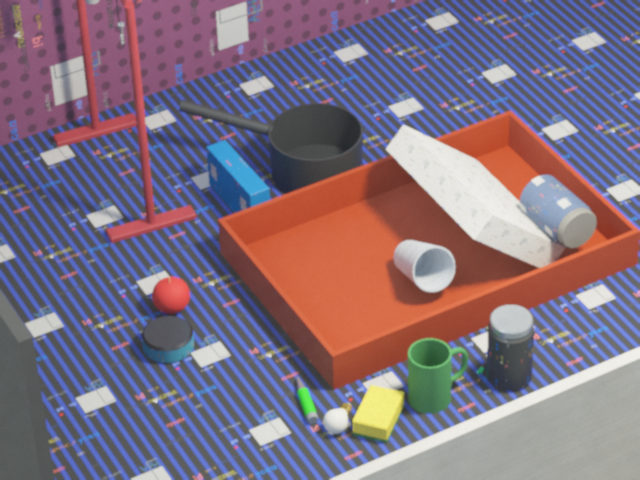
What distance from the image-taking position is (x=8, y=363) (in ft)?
9.561

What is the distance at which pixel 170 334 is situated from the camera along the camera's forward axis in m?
3.553

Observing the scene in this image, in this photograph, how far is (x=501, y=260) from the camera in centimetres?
372.1

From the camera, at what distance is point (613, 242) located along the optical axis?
3639 millimetres

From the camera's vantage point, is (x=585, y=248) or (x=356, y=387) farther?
(x=585, y=248)

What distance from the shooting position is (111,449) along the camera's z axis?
3.404 metres

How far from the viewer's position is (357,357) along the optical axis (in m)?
3.475

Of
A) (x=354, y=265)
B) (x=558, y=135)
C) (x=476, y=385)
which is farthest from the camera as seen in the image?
(x=558, y=135)

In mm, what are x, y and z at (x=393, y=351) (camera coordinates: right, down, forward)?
(120, 181, 3512)

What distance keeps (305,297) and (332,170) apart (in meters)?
0.276

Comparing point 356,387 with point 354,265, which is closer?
point 356,387

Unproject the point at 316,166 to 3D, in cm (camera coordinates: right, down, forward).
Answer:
(-0.6, -13.0, 380.9)

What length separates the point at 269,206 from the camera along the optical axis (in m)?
3.745

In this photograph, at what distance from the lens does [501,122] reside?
3921 mm

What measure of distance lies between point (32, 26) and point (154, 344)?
70.7cm

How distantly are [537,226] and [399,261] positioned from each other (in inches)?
9.68

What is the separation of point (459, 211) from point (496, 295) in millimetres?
153
